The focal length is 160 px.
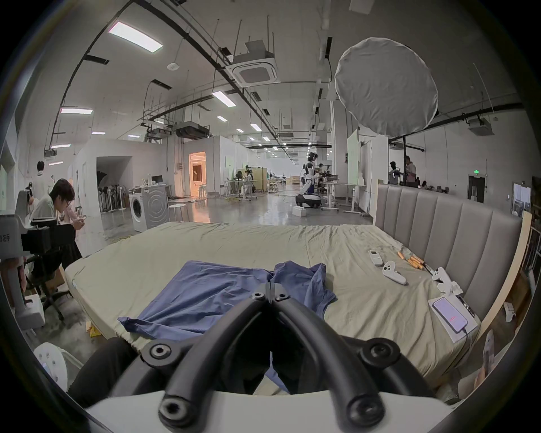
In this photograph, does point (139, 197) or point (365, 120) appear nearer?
point (365, 120)

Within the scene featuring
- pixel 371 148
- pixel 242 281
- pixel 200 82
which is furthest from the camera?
pixel 200 82

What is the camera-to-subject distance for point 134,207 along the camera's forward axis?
2269 millimetres

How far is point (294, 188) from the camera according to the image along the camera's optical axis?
23.323 feet

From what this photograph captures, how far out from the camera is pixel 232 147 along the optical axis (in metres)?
7.47

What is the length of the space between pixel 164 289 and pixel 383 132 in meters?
1.76

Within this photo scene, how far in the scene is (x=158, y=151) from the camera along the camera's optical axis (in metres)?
6.38

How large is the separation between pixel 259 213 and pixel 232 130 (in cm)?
583.6

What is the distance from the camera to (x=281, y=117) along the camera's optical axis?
23.948ft

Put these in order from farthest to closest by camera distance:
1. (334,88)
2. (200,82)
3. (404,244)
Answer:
(200,82)
(334,88)
(404,244)

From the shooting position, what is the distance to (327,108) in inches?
228.45

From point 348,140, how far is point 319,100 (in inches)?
134.54

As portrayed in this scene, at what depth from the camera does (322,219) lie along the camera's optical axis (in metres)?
3.21

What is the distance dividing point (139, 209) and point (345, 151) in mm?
6494

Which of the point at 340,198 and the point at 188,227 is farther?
the point at 340,198

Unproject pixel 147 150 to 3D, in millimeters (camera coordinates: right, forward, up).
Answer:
(-5896, 5738, 3155)

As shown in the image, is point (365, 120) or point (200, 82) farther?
point (200, 82)

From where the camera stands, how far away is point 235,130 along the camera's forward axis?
7403 millimetres

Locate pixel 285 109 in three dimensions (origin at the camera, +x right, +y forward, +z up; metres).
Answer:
(0.781, 7.050, 5.544)

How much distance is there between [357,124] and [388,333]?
272.19 inches

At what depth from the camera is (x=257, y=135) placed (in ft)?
24.66

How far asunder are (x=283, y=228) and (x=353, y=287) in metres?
0.74

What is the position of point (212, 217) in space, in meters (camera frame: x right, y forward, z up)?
(-1.399, 3.708, -0.027)
